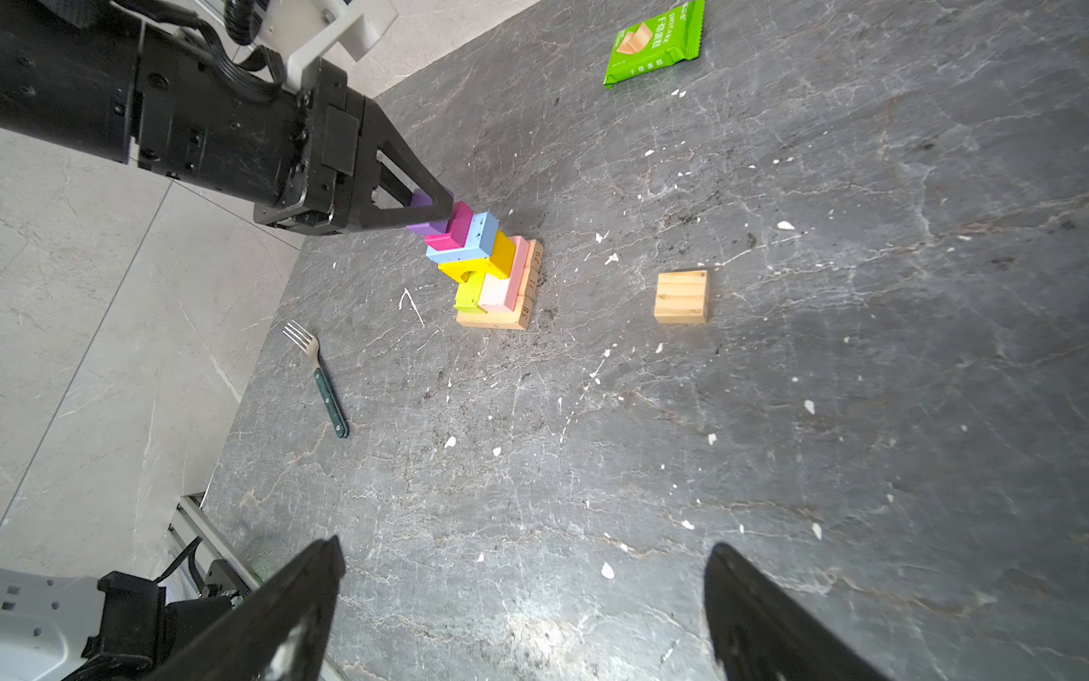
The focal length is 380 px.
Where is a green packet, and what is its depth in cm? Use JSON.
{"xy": [659, 41], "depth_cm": 32.0}
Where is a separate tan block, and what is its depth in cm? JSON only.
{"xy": [682, 287], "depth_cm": 24.3}
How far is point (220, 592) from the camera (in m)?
0.45
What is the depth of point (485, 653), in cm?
25.6
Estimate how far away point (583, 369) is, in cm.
28.1
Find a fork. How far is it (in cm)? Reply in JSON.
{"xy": [304, 339], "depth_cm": 54.5}
